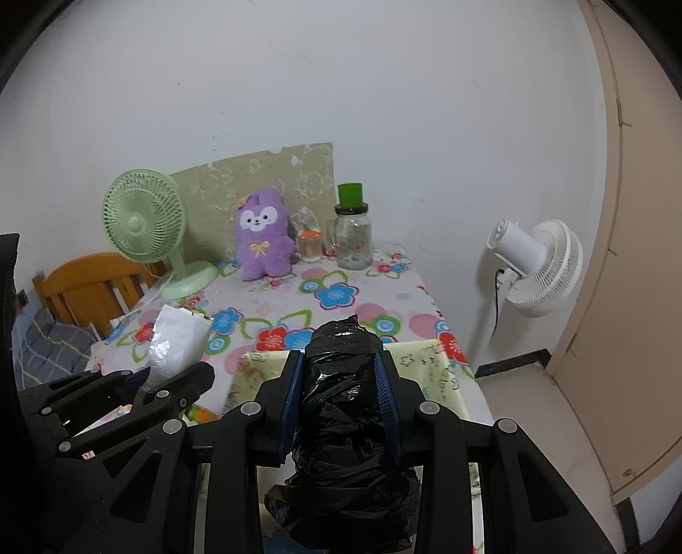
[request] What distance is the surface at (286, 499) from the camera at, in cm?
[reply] about 6.8 centimetres
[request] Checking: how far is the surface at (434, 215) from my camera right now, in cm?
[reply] about 67.2 centimetres
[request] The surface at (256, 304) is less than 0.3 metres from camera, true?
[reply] no
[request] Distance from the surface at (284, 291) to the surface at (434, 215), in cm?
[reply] about 45.4 centimetres
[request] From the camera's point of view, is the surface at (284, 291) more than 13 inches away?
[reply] yes
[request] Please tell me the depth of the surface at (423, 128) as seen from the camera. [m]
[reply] about 0.546 metres
